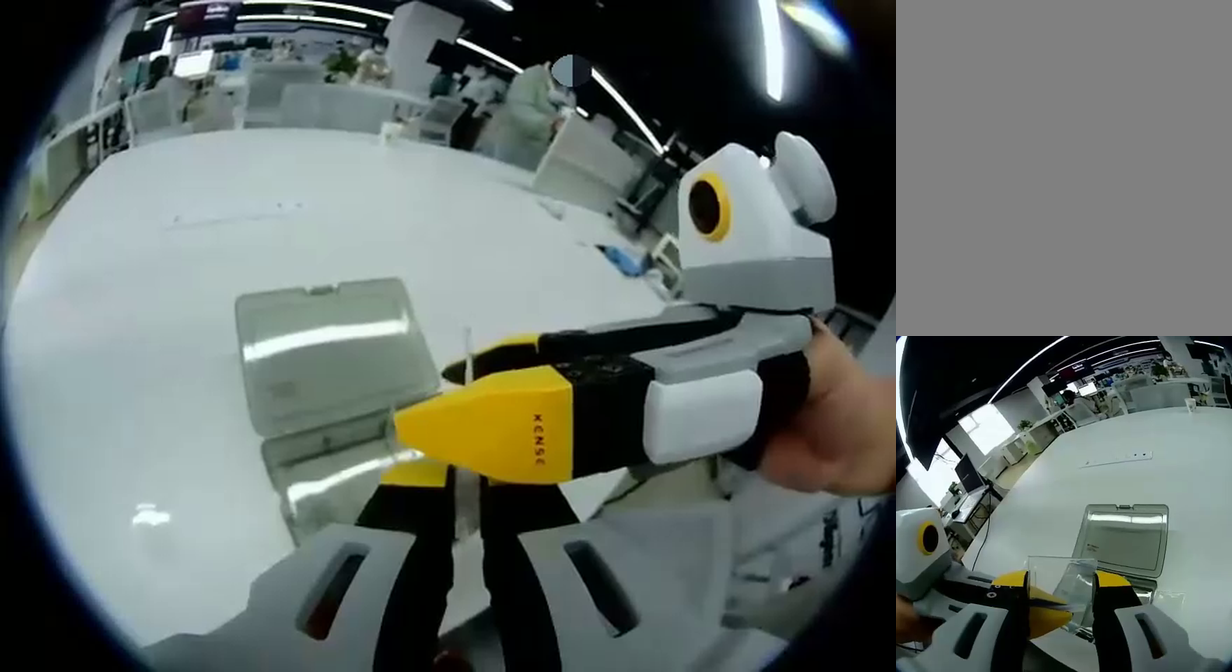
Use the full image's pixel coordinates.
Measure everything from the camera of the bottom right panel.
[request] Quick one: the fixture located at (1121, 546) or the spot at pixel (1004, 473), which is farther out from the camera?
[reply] The spot at pixel (1004, 473) is further.
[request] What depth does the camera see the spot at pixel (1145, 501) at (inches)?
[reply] Roughly 12.6 in.
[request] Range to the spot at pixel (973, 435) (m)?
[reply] It's about 3.655 m away.
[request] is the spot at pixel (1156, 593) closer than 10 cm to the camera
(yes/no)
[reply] no
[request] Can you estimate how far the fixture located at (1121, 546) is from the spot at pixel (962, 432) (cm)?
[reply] I get 503.5 cm.
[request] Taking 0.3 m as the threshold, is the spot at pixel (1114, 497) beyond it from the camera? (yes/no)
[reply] yes
